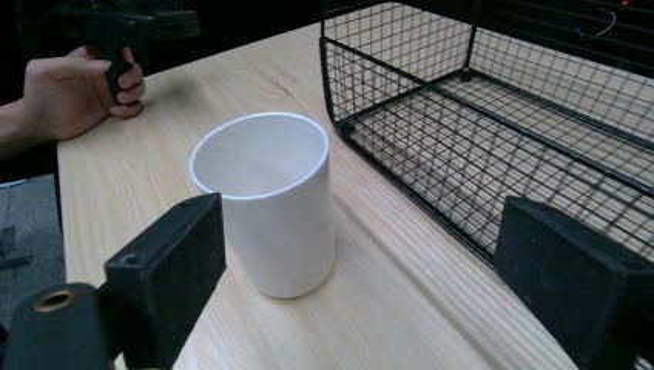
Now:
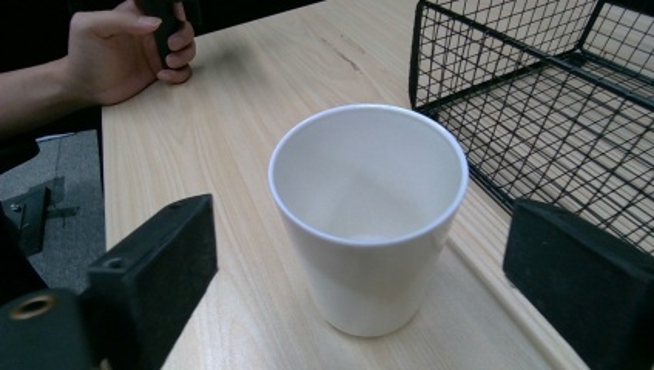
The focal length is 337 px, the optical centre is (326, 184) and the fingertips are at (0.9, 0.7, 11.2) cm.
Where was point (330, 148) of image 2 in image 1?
[245, 149]
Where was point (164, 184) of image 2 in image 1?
[118, 202]
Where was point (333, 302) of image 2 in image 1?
[264, 274]
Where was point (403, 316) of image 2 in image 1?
[319, 278]
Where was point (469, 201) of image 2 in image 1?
[376, 189]
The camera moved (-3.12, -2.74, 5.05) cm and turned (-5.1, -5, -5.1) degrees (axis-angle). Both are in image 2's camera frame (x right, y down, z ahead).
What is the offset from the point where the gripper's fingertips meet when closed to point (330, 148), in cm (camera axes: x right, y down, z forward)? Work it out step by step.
Same point in image 1: (245, 149)
Lens distortion: small
Corrected for the turn = (245, 149) rotated by (5.1, 5, 5.1) degrees = (279, 113)
Shift in x = 279 − 330 = -51 px
Pixels from centre = 279 − 326 = -47 px
Depth = (focal length × move right − pixels from centre × move ahead) ÷ shift = (337 × (-3.12) − (-47) × 5.05) ÷ (-51) = (-1051.44 − (-237.35)) ÷ (-51) = -814.09 ÷ (-51) = 16.0 cm
Right of the camera = (x − centre x) × depth ÷ focal length = (330 − 326) × 16.0 ÷ 337 = 0.2 cm
Down from the camera = (y − centre y) × depth ÷ focal length = (148 − 184) × 16.0 ÷ 337 = -1.7 cm
From the fingertips = (right, down, depth) − fingertips = (0.2, -1.7, 16.0) − (0.9, 0.7, 11.2) = (-0.7, -2.4, 4.8) cm
Between the fingers? no
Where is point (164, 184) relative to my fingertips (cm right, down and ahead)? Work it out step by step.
Same point in image 1: (118, 202)
Lens distortion: small
Corrected for the turn = (118, 202) rotated by (5.1, 5, 5.1) degrees = (157, 155)
Shift in y = 155 − 184 = -29 px
Pixels from centre = 155 − 184 = -29 px
Depth = (focal length × move down − pixels from centre × move ahead) ÷ shift = (337 × (-2.74) − (-29) × 5.05) ÷ (-29) = (-923.38 − (-146.45)) ÷ (-29) = -776.93 ÷ (-29) = 26.8 cm
Right of the camera = (x − centre x) × depth ÷ focal length = (164 − 326) × 26.8 ÷ 337 = -12.9 cm
Down from the camera = (y − centre y) × depth ÷ focal length = (184 − 184) × 26.8 ÷ 337 = 0.0 cm
From the fingertips = (right, down, depth) − fingertips = (-12.9, 0.0, 26.8) − (0.9, 0.7, 11.2) = (-13.8, -0.7, 15.6) cm
Between the fingers? no
